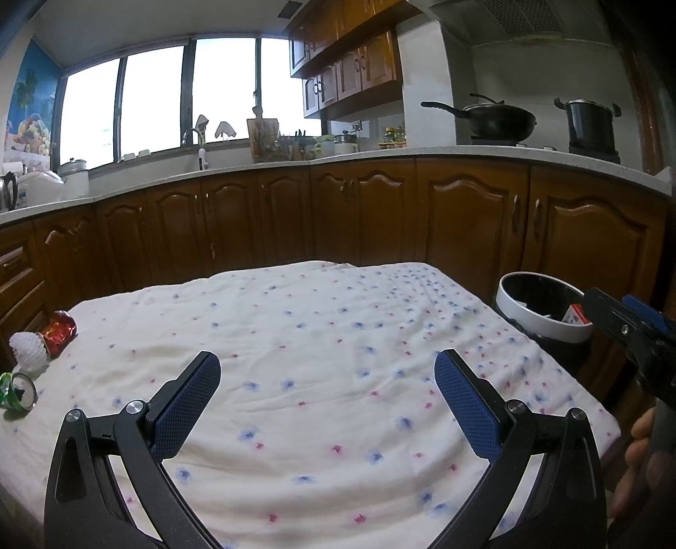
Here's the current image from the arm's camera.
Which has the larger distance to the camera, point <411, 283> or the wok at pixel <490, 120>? the wok at pixel <490, 120>
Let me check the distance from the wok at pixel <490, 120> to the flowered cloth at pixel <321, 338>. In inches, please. about 39.3 in
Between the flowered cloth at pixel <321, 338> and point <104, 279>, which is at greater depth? point <104, 279>
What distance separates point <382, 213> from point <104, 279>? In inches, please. about 64.3 in
